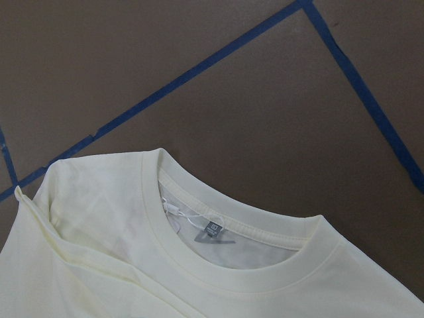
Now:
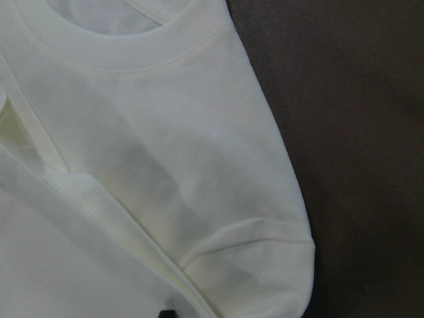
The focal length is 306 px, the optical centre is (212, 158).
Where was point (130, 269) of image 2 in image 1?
out of view
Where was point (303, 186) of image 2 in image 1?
out of view
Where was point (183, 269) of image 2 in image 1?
out of view
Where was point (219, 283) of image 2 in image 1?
out of view
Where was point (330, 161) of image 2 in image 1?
out of view
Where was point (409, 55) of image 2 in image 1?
out of view
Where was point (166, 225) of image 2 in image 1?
out of view
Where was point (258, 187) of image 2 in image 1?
out of view
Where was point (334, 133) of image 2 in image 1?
out of view
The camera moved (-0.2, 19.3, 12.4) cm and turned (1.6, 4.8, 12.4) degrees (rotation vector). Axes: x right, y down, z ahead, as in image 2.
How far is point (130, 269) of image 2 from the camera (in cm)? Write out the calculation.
In image 1: out of view, so can't triangulate
Depth by eye ≈ 16.2 cm
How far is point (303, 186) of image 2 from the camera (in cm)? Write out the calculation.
In image 1: out of view, so can't triangulate
Depth by eye ≈ 14.6 cm
